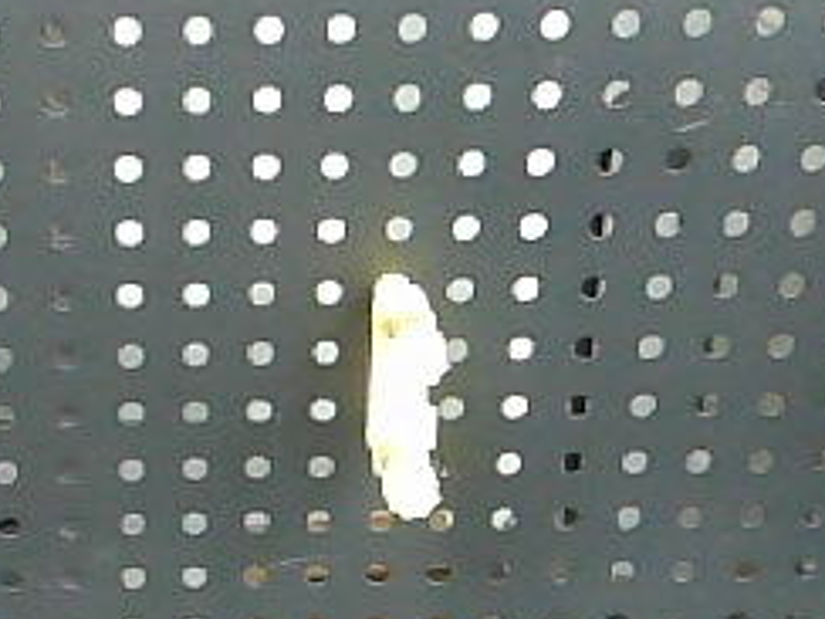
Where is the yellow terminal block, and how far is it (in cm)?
(404, 421), 36.7 cm
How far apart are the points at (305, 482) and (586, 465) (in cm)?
7.0
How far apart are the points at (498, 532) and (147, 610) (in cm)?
9.3
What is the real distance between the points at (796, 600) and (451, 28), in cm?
18.2
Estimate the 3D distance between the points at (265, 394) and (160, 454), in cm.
3.1
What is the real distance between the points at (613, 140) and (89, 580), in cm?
16.8
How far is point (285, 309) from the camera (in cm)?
39.7
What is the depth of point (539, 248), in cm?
39.1
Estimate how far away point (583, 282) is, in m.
0.395
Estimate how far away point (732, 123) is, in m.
0.382
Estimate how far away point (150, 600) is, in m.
0.432
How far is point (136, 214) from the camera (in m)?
0.386
